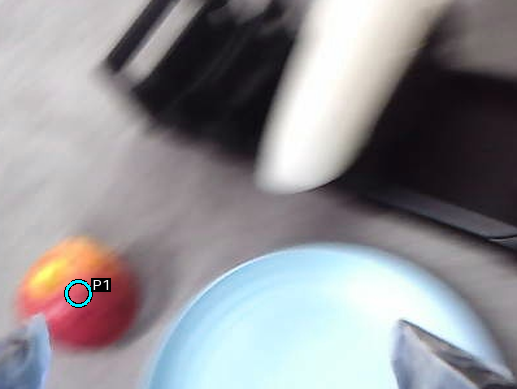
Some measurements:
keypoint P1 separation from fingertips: 25.8 cm
